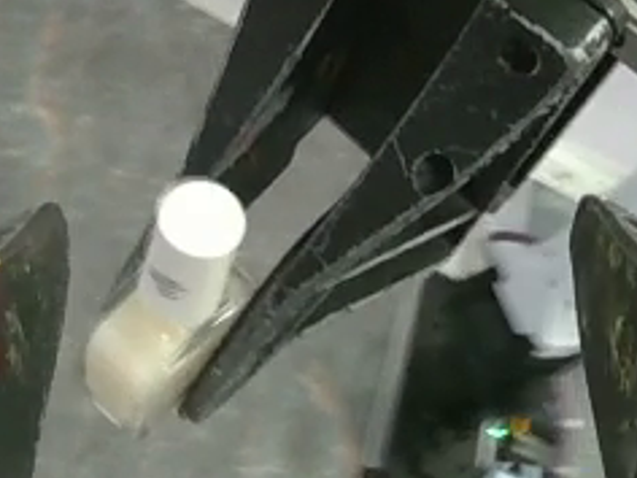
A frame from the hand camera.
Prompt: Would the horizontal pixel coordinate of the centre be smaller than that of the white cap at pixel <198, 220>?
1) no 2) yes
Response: 1

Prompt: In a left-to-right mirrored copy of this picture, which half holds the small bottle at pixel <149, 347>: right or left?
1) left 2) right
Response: 2

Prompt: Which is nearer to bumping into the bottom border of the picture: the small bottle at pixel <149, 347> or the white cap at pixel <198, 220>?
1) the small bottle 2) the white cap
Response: 1

